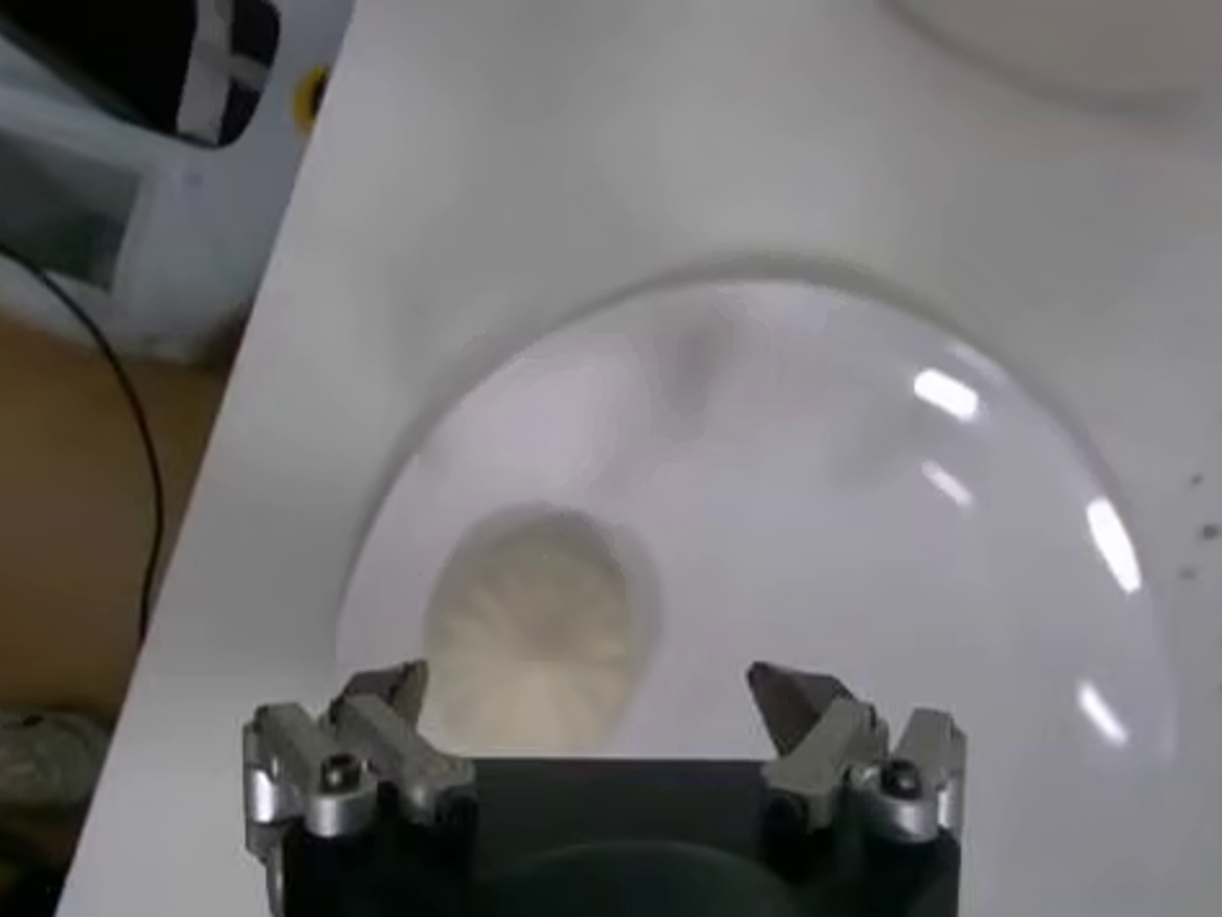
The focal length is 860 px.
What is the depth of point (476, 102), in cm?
35.2
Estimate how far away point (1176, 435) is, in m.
0.354
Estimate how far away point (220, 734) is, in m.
0.327
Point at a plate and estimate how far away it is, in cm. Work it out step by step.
Position in the image: (848, 510)
Opposite edges: (450, 410), (1175, 733)
Size in the image = sqrt((1175 - 450)^2 + (733 - 410)^2) = 794 px
Real size: about 30.6 cm
Depth = focal length * real size / size in the image = 860 * 30.6 / 794 = 33.1 cm
